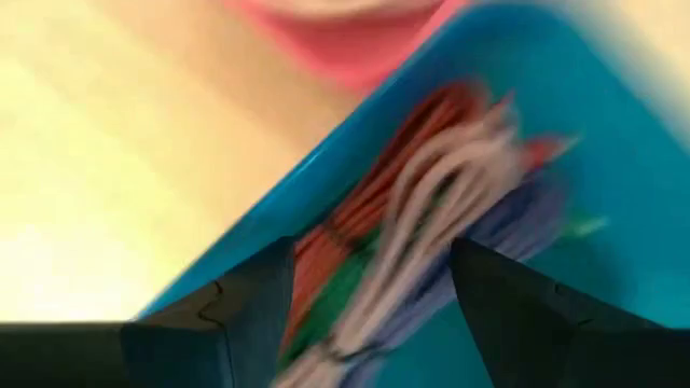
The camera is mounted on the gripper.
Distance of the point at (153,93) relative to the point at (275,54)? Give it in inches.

2.5

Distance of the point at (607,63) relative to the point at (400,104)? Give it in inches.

3.1

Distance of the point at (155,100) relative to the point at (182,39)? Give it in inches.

1.2

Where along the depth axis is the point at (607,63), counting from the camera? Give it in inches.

5.2

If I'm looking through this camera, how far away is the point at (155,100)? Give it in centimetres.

16.4

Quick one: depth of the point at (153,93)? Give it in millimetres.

164

